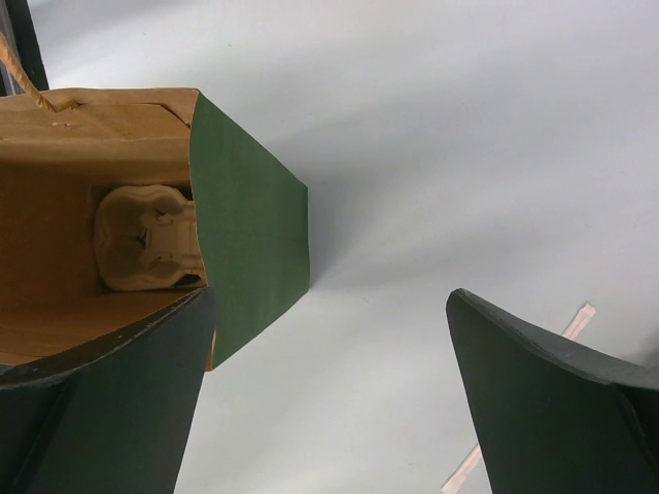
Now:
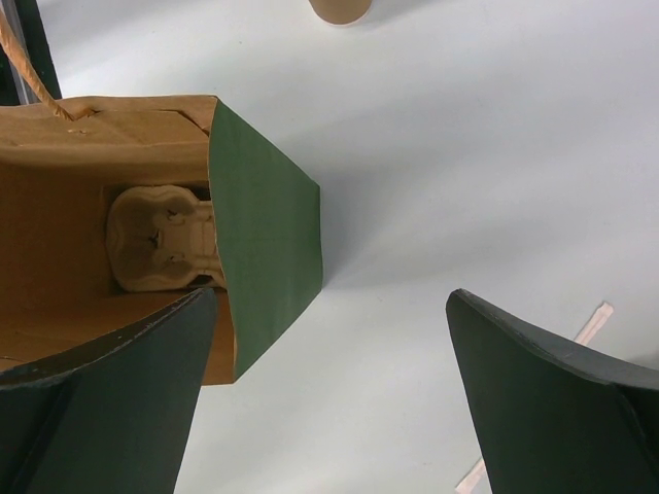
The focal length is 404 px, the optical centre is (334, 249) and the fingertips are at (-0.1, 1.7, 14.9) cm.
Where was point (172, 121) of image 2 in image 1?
[156, 115]
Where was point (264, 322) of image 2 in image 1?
[245, 318]
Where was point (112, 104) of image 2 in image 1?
[96, 96]
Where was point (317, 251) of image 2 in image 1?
[304, 252]
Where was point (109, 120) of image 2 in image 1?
[93, 113]
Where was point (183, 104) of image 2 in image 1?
[166, 97]
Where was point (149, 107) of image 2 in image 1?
[133, 100]
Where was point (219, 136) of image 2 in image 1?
[201, 130]
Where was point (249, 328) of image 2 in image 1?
[230, 323]
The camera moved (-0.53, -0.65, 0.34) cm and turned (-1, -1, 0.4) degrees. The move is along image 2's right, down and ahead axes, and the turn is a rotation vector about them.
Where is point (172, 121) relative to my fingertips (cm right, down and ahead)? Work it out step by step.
In image 1: (156, 115)
Lens distortion: small
Corrected for the turn = (156, 115) rotated by (1, 1, -0.4) degrees = (162, 109)
Parallax in y = 109 − 121 = -12 px
Pixels from centre = 109 − 249 = -140 px
Depth = (focal length × move down − pixels from centre × move ahead) ÷ parallax = (404 × (-0.65) − (-140) × 0.34) ÷ (-12) = (-262.6 − (-47.6)) ÷ (-12) = -215 ÷ (-12) = 17.9 cm
Right of the camera = (x − centre x) × depth ÷ focal length = (172 − 334) × 17.9 ÷ 404 = -7.2 cm
Down from the camera = (y − centre y) × depth ÷ focal length = (121 − 249) × 17.9 ÷ 404 = -5.7 cm
Offset = (right, down, depth) − fingertips = (-7.2, -5.7, 17.9) − (-0.1, 1.7, 14.9) = (-7.1, -7.4, 3.0) cm
Would the fingertips close on that exact spot? no
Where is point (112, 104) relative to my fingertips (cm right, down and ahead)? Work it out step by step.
In image 1: (96, 96)
Lens distortion: small
Corrected for the turn = (96, 96) rotated by (1, 1, -0.4) degrees = (103, 91)
Parallax in y = 91 − 104 = -13 px
Pixels from centre = 91 − 249 = -158 px
Depth = (focal length × move down − pixels from centre × move ahead) ÷ parallax = (404 × (-0.65) − (-158) × 0.34) ÷ (-13) = (-262.6 − (-53.72)) ÷ (-13) = -208.88 ÷ (-13) = 16.1 cm
Right of the camera = (x − centre x) × depth ÷ focal length = (112 − 334) × 16.1 ÷ 404 = -8.8 cm
Down from the camera = (y − centre y) × depth ÷ focal length = (104 − 249) × 16.1 ÷ 404 = -5.8 cm
Offset = (right, down, depth) − fingertips = (-8.8, -5.8, 16.1) − (-0.1, 1.7, 14.9) = (-8.7, -7.5, 1.2) cm
Would the fingertips close on that exact spot? no
